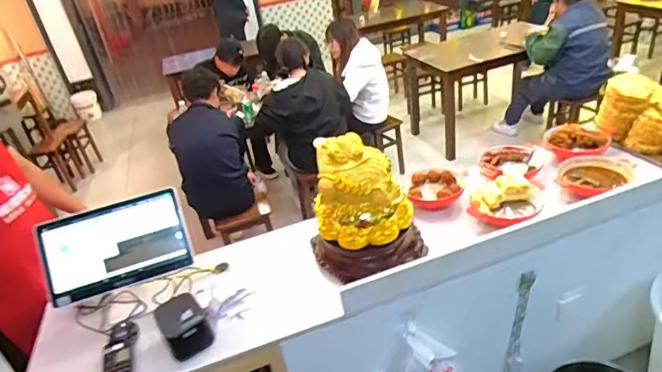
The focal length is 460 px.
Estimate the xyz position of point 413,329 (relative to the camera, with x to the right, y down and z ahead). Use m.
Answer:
(0.229, 0.397, 1.282)

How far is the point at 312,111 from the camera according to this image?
2559 mm

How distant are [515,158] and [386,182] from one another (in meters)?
0.644

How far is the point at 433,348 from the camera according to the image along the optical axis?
131.2cm

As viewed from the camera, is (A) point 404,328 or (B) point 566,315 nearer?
(A) point 404,328

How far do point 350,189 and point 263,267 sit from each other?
1.501ft

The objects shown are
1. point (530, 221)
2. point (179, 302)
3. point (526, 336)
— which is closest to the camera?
point (179, 302)

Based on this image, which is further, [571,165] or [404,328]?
[571,165]

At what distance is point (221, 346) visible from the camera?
1.227 m

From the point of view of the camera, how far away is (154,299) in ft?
4.409

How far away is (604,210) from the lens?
1406 mm

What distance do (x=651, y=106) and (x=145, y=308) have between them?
5.787 ft

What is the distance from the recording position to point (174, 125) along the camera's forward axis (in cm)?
239.3

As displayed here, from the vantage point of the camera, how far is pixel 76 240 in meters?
1.231

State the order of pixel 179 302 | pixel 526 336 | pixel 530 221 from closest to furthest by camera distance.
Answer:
pixel 179 302
pixel 530 221
pixel 526 336

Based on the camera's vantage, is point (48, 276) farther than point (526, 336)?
No

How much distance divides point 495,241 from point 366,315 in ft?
1.368

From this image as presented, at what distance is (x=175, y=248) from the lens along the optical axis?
4.216 feet

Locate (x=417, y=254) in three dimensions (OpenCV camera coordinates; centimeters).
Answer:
(24.4, 19.3, 130.8)

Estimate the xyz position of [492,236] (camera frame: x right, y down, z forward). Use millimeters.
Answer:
(449, 142, 1286)

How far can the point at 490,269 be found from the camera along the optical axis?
1.322 m

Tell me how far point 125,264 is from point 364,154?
0.718 meters

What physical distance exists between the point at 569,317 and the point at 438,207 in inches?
23.61
